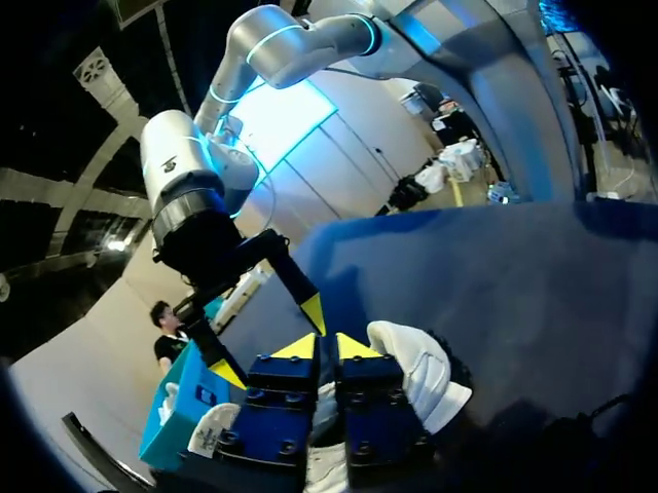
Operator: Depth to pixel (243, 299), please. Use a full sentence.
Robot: The image puts pixel (243, 299) at a depth of 6.7 feet.
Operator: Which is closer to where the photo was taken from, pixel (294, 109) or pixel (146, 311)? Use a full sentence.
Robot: The nearer to the camera, of pixel (294, 109) and pixel (146, 311), is pixel (294, 109).
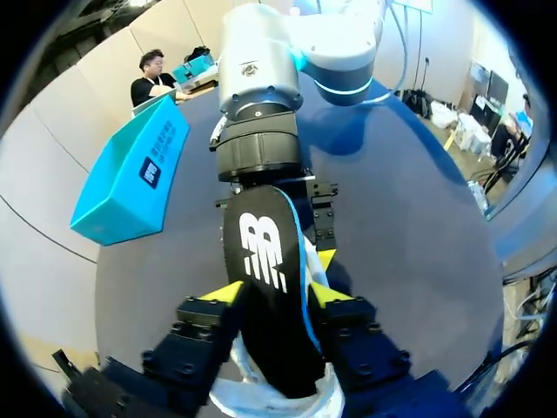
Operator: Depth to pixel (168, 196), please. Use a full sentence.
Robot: The image puts pixel (168, 196) at a depth of 1.2 feet.
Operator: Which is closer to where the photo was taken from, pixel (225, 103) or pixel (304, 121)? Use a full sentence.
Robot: The nearer to the camera, of pixel (225, 103) and pixel (304, 121), is pixel (225, 103).
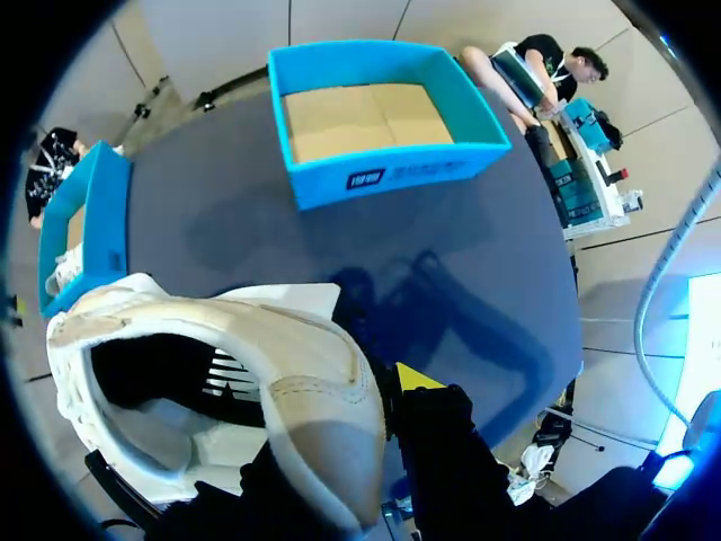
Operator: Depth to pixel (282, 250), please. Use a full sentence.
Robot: The image puts pixel (282, 250) at a depth of 1.2 feet.
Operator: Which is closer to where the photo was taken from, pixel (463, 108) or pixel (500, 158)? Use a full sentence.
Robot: The nearer to the camera, of pixel (463, 108) and pixel (500, 158), is pixel (463, 108).
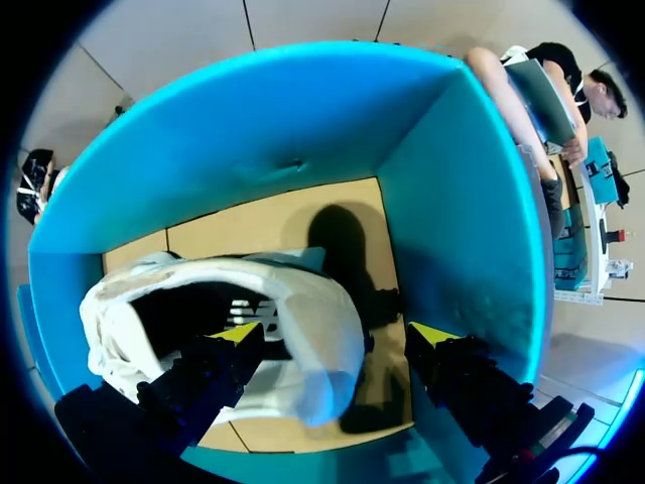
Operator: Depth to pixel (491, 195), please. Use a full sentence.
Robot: The image puts pixel (491, 195) at a depth of 0.2 feet.
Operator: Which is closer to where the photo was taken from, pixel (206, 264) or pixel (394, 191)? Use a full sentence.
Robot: The nearer to the camera, of pixel (206, 264) and pixel (394, 191), is pixel (206, 264).
